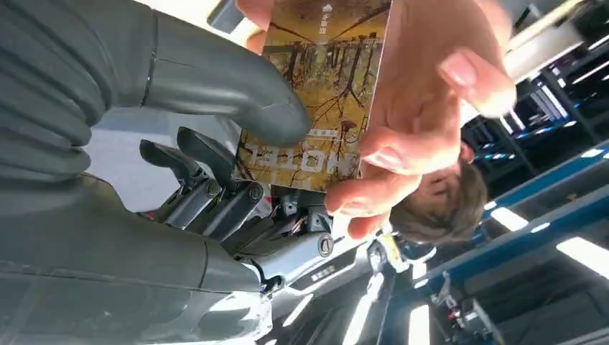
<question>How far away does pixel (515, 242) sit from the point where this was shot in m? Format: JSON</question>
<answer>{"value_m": 3.34}</answer>
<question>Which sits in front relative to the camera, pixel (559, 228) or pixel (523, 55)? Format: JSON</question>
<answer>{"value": "pixel (523, 55)"}</answer>
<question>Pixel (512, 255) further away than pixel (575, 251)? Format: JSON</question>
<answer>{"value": true}</answer>
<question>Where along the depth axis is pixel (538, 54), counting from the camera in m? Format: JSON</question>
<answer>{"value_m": 2.38}</answer>
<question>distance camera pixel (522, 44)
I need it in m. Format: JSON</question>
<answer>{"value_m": 2.38}</answer>
